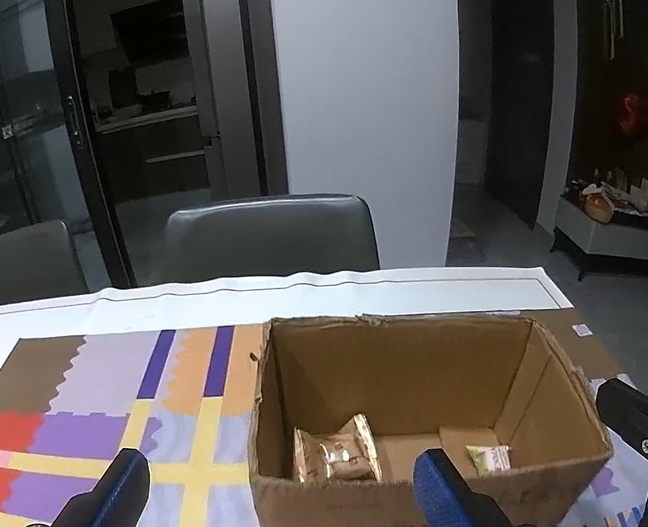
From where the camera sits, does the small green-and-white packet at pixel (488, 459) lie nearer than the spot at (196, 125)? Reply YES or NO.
YES

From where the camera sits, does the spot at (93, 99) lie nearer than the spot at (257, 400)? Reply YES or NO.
NO

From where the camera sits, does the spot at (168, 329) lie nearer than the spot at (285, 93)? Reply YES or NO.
YES

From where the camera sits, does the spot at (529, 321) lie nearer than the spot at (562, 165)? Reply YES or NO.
YES

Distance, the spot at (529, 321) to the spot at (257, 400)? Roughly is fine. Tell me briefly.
About 23cm.

